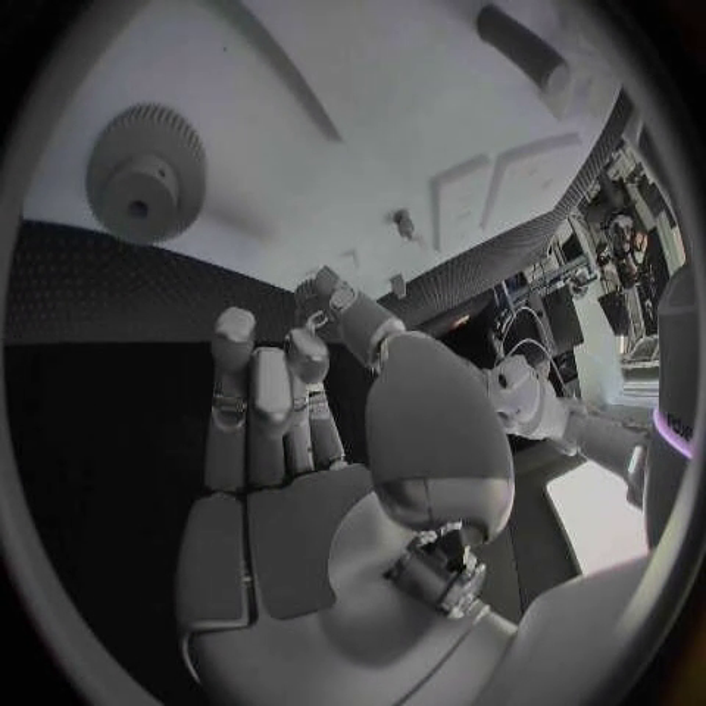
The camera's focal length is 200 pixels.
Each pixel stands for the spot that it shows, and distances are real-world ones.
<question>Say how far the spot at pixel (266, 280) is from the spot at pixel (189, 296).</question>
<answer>75 millimeters</answer>
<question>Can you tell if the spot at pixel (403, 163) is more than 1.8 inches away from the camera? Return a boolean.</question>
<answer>true</answer>
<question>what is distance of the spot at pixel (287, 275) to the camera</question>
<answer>179 millimeters</answer>
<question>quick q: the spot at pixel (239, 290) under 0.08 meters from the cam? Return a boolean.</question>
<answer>false</answer>
